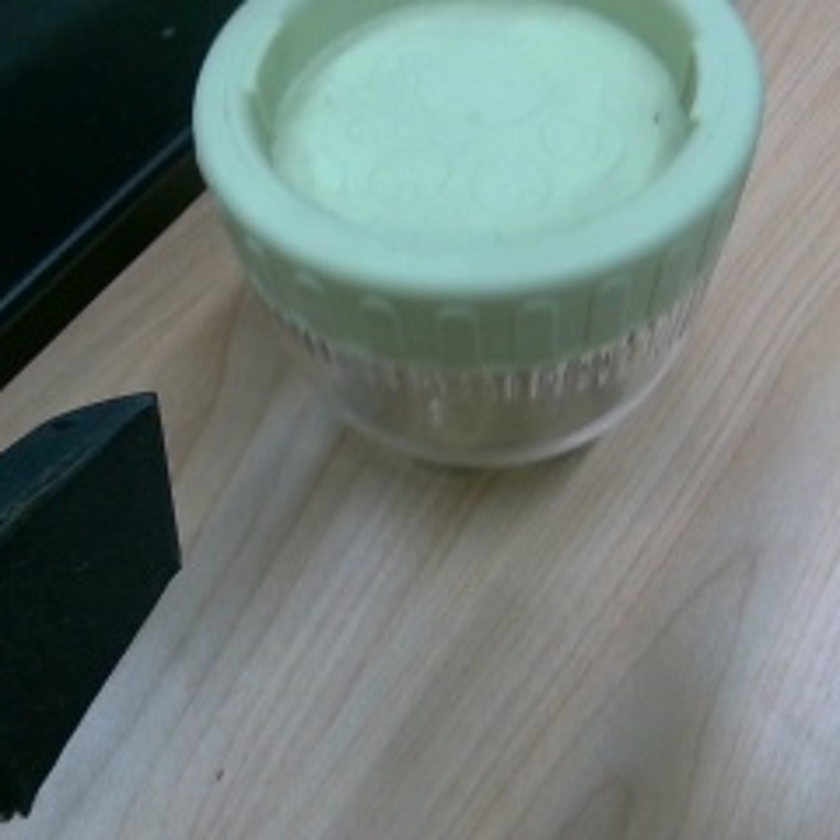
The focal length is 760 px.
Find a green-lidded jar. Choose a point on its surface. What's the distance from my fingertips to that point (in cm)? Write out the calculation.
Where the fingertips would meet: pixel (534, 463), depth ≈ 11.2 cm
Green-lidded jar: pixel (477, 155), depth ≈ 11.0 cm
Forward = object depth − fingertip depth = 11.0 − 11.2 = -0.2 cm
Right of the fingertips ≈ -0.8 cm
Down from the fingertips ≈ -4.5 cm
Total distance = √(forward² + right² + down²) = √((-0.2)² + (-0.8)² + (-4.5)²) = 4.6 cm
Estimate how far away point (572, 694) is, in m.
0.136
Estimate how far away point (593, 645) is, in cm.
14.0
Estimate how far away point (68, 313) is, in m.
0.180
